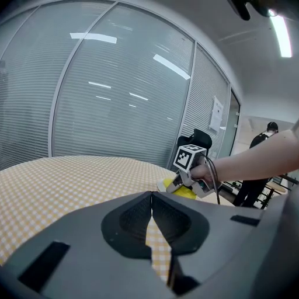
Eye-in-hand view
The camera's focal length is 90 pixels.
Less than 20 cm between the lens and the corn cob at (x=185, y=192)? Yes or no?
No
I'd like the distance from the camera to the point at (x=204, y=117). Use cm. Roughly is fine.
Approximately 97 cm
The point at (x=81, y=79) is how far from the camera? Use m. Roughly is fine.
Approximately 0.42 m
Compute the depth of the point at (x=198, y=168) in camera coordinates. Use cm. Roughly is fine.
Approximately 23 cm
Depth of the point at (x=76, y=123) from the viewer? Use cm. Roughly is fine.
Approximately 49 cm
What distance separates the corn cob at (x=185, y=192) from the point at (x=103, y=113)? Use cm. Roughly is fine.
Approximately 66 cm
